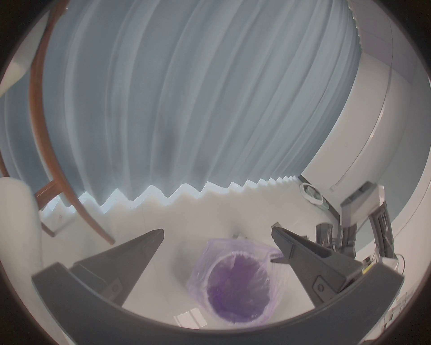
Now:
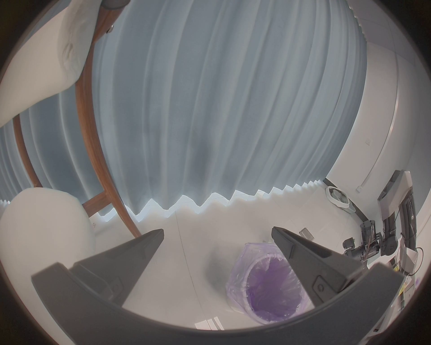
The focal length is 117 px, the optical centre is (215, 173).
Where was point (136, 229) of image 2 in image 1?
[94, 222]
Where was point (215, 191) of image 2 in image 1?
[186, 181]
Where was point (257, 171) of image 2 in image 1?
[230, 163]
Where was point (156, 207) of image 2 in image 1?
[122, 197]
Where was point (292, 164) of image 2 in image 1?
[268, 159]
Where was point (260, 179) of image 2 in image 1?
[233, 171]
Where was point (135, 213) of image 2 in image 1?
[99, 204]
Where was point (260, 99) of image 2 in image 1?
[237, 86]
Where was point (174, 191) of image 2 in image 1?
[139, 181]
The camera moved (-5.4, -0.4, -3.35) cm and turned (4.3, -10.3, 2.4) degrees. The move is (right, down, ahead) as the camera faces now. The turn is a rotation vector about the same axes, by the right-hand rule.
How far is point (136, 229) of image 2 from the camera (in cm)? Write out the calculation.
Same point in image 1: (94, 222)
Lens distortion: too large to triangulate
Depth by eye ~ 32.2 cm
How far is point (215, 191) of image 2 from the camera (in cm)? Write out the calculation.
Same point in image 1: (186, 181)
Lens distortion: small
With the camera's turn undone = (186, 181) rotated by (-4.3, 10.3, -2.4) degrees = (208, 190)
Shift in x = 208 - 215 = -7 px, too small to triangulate
Depth by eye ~ 80.0 cm
